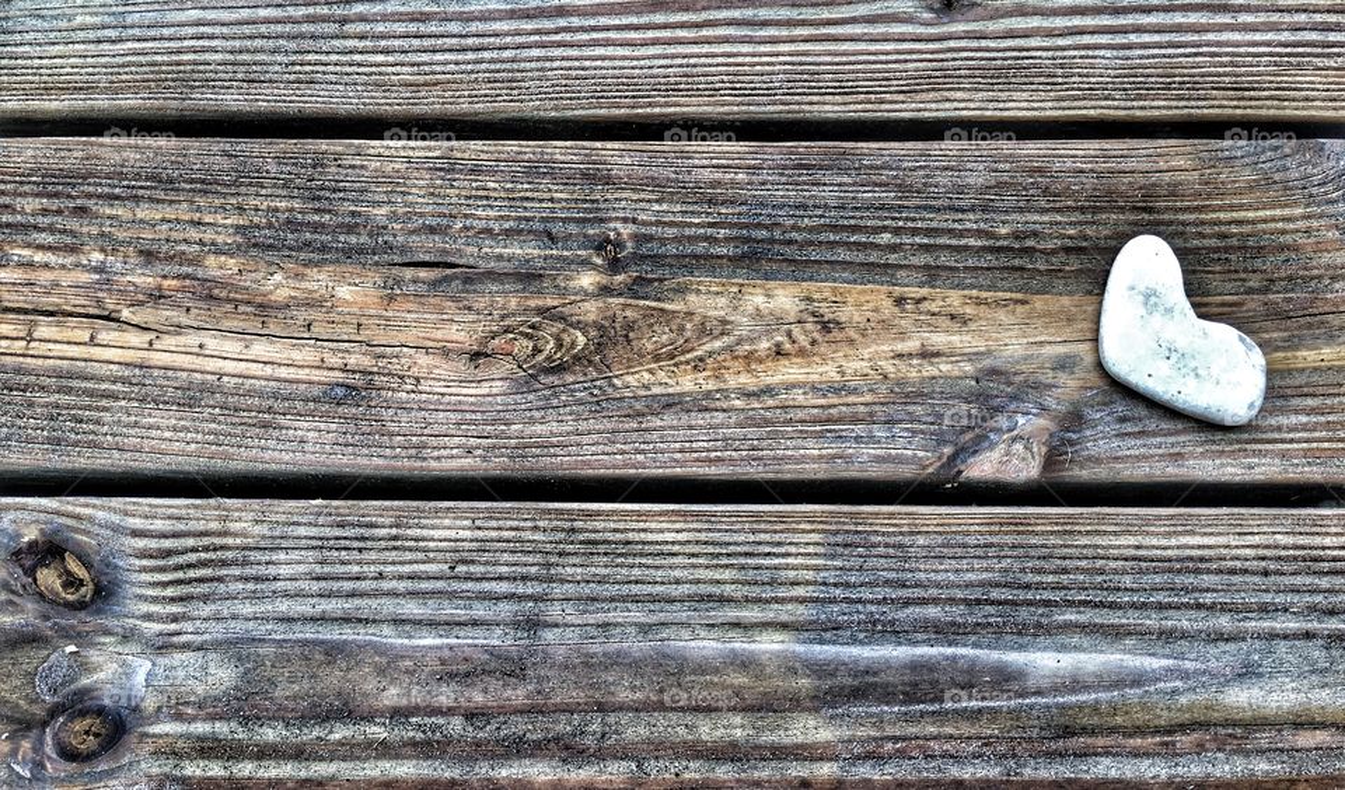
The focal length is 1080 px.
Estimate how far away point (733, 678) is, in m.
0.310
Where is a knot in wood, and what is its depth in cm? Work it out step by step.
Position in the image: (56, 573)
Opposite edges: (20, 546), (91, 600)
Apparent span = √((91 − 20)² + (600 − 546)²) = 89 px
Real span ≈ 2.6 cm
Depth = focal length × real span / apparent span = 1080 × 2.6 / 89 = 31.6 cm
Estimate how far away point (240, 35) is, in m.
0.340
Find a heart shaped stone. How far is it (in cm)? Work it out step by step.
Position in the image: (1174, 341)
Opposite edges: (1111, 266), (1247, 422)
Apparent span = √((1247 − 1111)² + (422 − 266)²) = 207 px
Real span ≈ 6.0 cm
Depth = focal length × real span / apparent span = 1080 × 6.0 / 207 = 31.3 cm
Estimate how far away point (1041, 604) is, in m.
0.312
